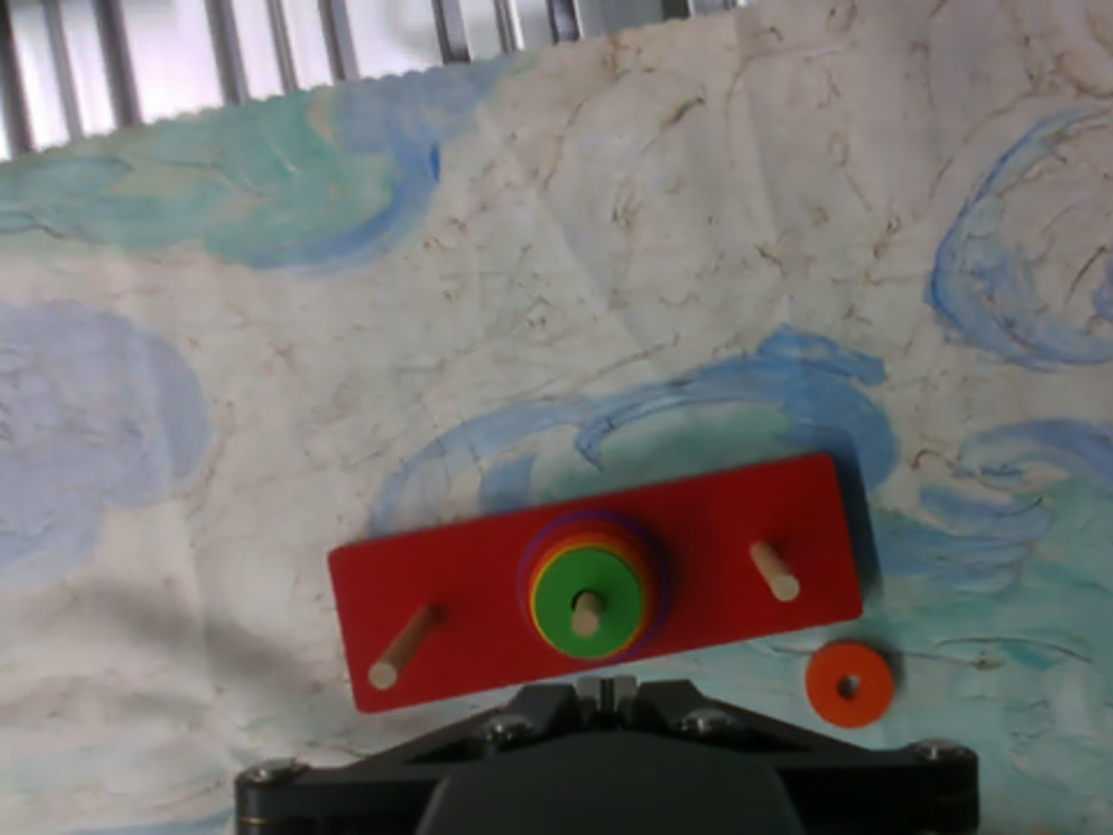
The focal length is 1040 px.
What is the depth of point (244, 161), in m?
0.372
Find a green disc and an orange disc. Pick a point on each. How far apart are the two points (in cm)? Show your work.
Green disc: pixel (585, 569), depth ≈ 32.9 cm
Orange disc: pixel (847, 676), depth ≈ 36.8 cm
Gap across the image ≈ 10.0 cm
Depth gap = 36.8 − 32.9 = 3.9 cm
Total distance = √(gap across the image² + depth gap²) = √(10.0² + 3.9²) = 10.7 cm
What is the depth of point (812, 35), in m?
0.369
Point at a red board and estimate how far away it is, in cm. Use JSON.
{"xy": [441, 567], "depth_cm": 36.3}
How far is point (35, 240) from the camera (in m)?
0.374
